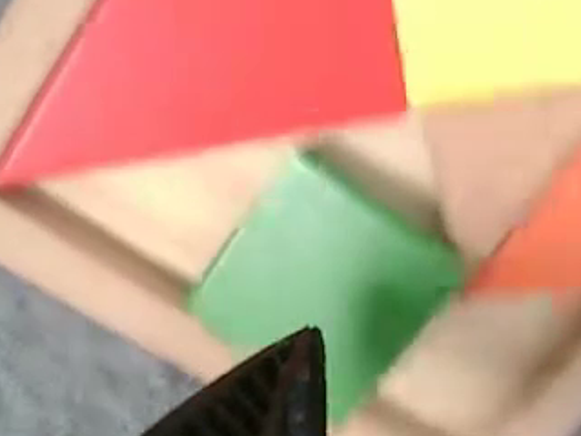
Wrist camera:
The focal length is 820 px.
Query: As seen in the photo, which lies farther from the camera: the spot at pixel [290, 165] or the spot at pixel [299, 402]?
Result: spot at pixel [290, 165]
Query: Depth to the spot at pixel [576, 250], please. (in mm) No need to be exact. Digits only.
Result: 147
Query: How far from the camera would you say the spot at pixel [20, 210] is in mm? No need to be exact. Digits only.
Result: 152
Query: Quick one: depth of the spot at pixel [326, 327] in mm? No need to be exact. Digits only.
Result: 152
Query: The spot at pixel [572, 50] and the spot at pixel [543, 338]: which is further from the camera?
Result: spot at pixel [543, 338]
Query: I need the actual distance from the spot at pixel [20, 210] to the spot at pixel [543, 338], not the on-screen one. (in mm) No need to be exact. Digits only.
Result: 100
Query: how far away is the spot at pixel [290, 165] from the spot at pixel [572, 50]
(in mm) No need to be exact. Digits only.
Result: 52
